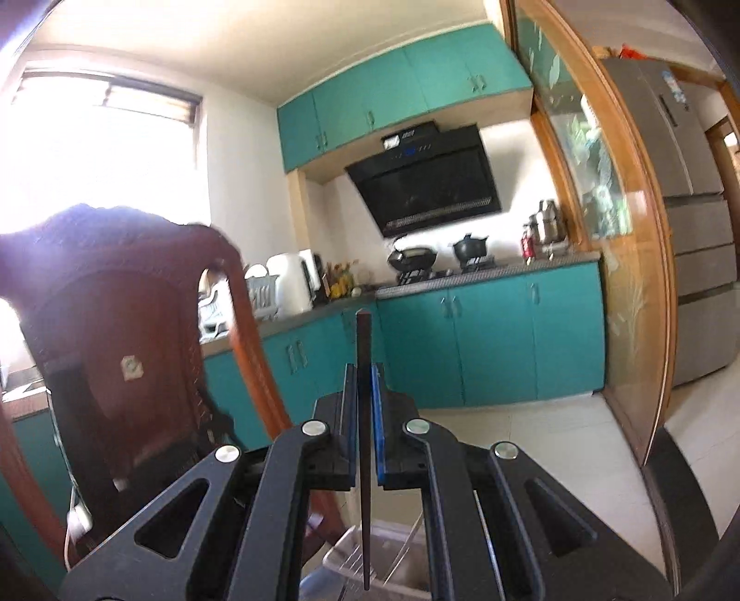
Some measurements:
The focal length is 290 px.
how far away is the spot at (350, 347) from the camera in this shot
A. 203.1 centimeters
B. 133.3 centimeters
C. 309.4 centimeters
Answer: B
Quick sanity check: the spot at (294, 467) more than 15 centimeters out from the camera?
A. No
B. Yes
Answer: A
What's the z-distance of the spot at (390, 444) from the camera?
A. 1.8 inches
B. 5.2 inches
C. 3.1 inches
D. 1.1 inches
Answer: C
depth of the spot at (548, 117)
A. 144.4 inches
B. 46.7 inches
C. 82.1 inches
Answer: B
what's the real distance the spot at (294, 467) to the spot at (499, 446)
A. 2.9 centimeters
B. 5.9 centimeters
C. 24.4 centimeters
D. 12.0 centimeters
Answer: B
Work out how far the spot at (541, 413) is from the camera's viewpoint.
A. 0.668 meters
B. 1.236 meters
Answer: B
